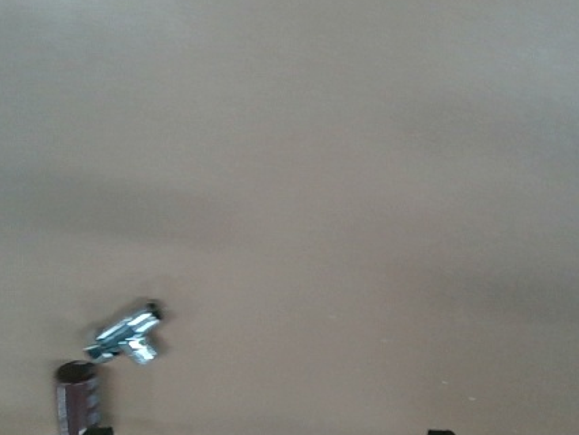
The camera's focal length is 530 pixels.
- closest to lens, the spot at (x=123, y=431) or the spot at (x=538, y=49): the spot at (x=538, y=49)
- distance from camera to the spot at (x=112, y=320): 391 millimetres
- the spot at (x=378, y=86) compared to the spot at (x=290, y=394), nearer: the spot at (x=378, y=86)
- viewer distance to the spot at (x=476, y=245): 354 millimetres
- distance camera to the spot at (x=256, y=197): 356 millimetres
